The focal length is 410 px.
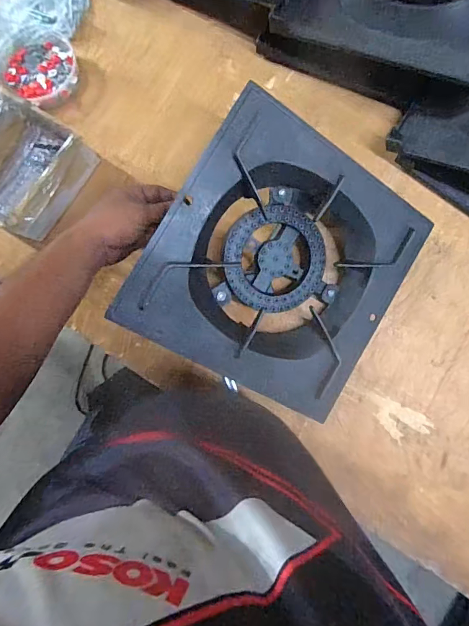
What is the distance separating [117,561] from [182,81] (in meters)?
0.598

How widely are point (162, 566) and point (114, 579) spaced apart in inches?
0.84

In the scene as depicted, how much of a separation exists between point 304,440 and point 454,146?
43.6cm

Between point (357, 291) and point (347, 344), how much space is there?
69 millimetres

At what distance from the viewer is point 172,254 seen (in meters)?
0.438

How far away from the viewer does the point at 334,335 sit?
51.4 centimetres

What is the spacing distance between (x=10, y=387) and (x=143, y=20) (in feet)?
1.825

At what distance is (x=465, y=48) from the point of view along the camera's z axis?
0.403 meters

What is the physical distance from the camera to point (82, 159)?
53.6 cm

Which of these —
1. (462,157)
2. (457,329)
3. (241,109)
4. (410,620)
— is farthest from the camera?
(457,329)

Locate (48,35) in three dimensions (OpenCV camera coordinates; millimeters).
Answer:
(-283, -425, 595)

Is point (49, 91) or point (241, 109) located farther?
point (49, 91)

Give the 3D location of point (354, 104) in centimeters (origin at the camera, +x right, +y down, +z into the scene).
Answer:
(18.0, -31.3, 55.7)

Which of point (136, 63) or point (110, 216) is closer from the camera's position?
point (110, 216)

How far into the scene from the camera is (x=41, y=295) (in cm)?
40.4

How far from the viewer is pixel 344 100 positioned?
0.559 meters

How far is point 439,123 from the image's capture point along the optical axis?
49.2 cm

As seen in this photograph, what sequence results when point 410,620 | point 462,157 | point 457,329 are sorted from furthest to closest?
point 457,329, point 462,157, point 410,620

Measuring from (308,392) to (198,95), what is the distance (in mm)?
455

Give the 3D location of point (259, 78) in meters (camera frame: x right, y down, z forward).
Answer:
(0.037, -0.358, 0.574)

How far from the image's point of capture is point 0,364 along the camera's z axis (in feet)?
1.231

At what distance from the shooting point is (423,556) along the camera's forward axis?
1.729ft
